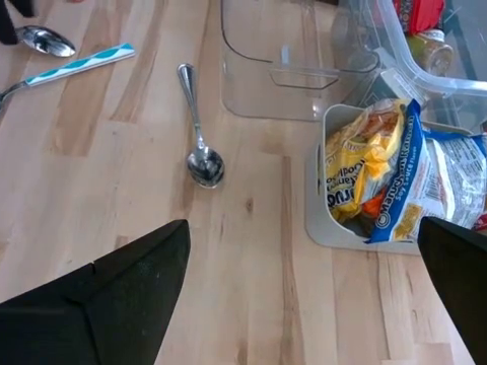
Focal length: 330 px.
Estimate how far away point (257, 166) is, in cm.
38.5
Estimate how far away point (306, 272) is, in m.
0.348
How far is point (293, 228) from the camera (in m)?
0.364
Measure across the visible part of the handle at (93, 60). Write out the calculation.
Real size ≈ 12.0 cm
Opposite edges: (26, 81), (133, 48)
Size in the image = √((133 - 26)² + (81 - 48)²) = 112 px
